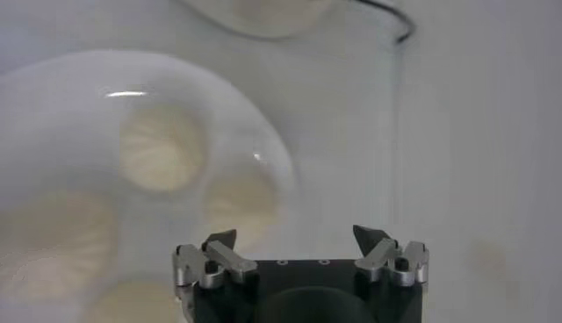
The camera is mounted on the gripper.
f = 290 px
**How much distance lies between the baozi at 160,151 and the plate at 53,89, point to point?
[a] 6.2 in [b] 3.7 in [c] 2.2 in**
b

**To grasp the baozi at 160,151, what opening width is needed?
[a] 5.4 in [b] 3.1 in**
b

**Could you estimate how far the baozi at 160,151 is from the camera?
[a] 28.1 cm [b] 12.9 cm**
a

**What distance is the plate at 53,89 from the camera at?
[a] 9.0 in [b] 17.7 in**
a

